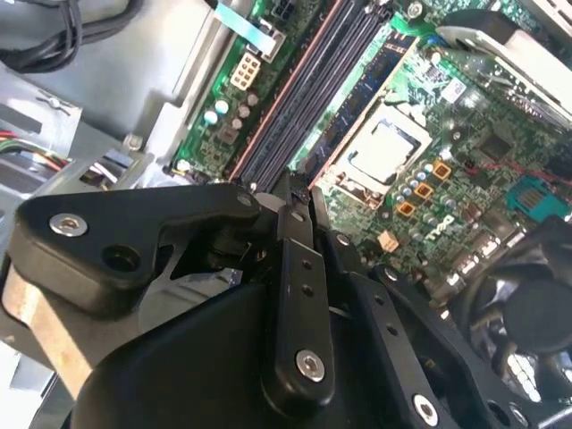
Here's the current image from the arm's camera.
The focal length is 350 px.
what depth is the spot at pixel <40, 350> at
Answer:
The spot at pixel <40, 350> sits 3 inches from the camera.
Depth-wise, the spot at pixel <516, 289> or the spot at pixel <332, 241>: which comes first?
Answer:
When the spot at pixel <516, 289> and the spot at pixel <332, 241> are compared by distance to the camera, the closer is the spot at pixel <332, 241>.
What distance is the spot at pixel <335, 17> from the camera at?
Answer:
Seen from the camera, the spot at pixel <335, 17> lies at a depth of 8 inches.
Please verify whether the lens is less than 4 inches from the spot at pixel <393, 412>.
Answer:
Yes.
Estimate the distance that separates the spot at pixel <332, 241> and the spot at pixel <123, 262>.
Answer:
As the crow flies, the spot at pixel <332, 241> to the spot at pixel <123, 262> is 3 inches.
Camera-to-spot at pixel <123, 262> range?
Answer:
The spot at pixel <123, 262> is at a depth of 3 inches.
